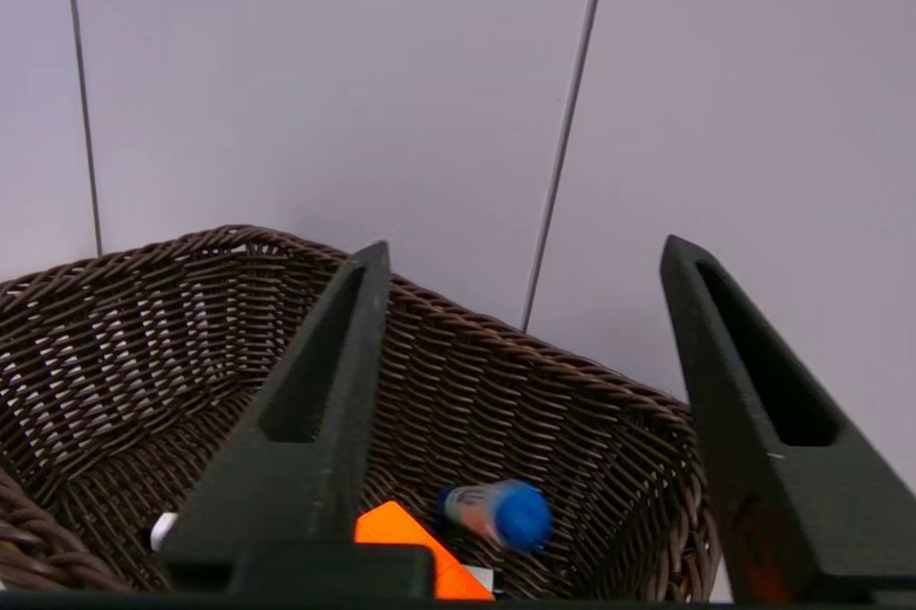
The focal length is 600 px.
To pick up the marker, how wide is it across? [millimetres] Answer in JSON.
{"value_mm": 29}
